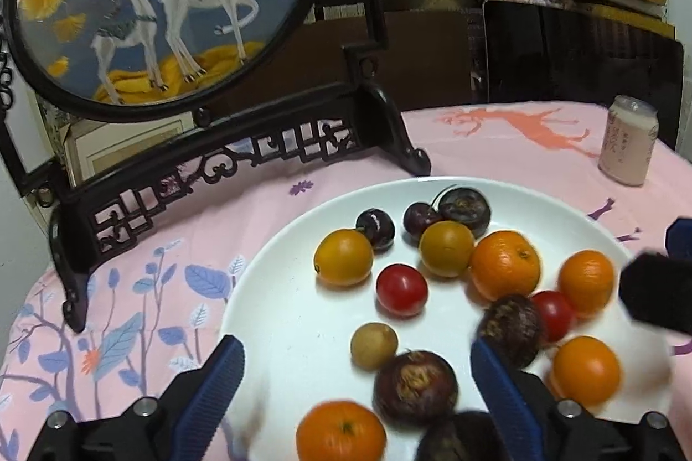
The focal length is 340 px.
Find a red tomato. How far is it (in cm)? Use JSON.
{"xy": [401, 289], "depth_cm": 18.8}
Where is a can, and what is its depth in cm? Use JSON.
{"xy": [627, 142], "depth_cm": 26.3}
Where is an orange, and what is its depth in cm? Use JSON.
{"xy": [340, 440], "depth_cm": 11.6}
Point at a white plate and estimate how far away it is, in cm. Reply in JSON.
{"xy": [278, 305], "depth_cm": 20.4}
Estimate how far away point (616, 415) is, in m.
0.117
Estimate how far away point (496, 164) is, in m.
0.338
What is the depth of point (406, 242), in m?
0.248
